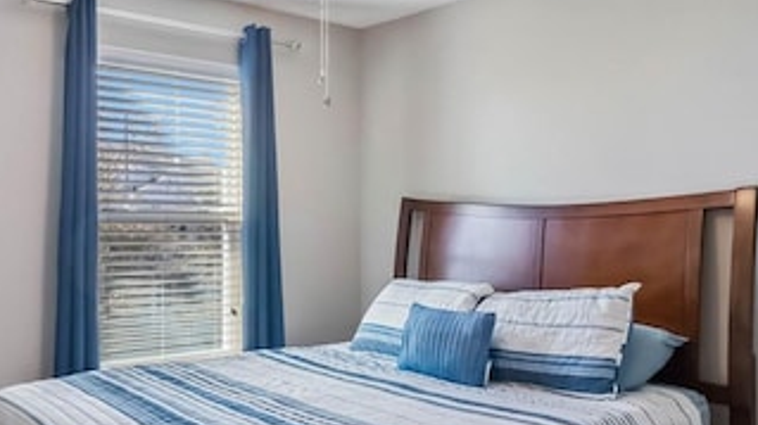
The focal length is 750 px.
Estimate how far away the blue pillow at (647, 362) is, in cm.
270.5
